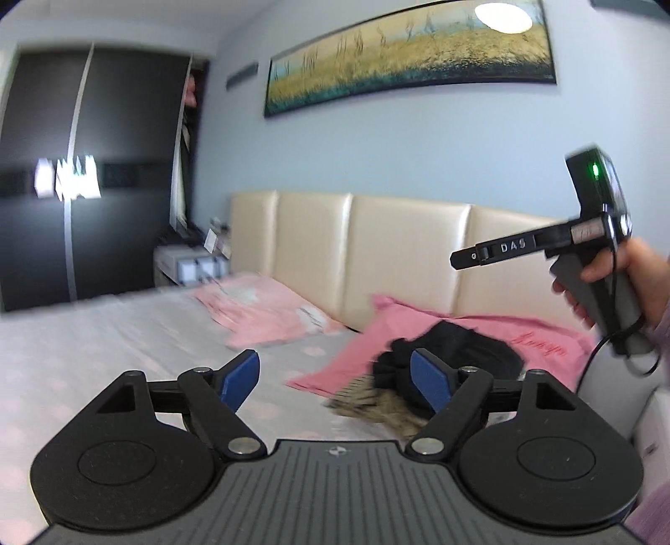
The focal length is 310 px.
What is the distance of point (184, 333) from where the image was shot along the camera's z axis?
0.981 m

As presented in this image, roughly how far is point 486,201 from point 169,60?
2.398 meters

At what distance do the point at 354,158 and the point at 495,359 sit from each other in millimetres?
976

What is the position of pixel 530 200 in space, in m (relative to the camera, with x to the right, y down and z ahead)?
(0.529, -0.216, 0.734)

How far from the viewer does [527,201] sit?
74.2 cm

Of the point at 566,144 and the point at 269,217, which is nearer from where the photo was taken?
the point at 566,144

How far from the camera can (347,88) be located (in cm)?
111.6

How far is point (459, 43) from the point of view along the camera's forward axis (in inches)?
29.75

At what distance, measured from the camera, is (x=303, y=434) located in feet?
1.937

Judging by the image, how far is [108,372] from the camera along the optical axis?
0.657 m

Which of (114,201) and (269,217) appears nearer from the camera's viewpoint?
(269,217)

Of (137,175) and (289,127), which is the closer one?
(289,127)

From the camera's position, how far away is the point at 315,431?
0.606 meters

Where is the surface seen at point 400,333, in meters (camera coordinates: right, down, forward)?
(0.161, 0.154, 0.826)

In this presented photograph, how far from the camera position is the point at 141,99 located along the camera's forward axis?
160.8 cm

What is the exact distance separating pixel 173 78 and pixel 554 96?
7.903 feet

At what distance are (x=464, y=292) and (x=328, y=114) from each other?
3.040ft

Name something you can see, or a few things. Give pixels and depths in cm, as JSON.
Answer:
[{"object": "headboard", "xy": [377, 252], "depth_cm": 106.4}, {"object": "pink pillow", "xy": [545, 336], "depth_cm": 68.4}, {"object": "striped clothing", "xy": [377, 405], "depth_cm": 36.4}, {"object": "bed", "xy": [105, 336], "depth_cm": 84.6}]
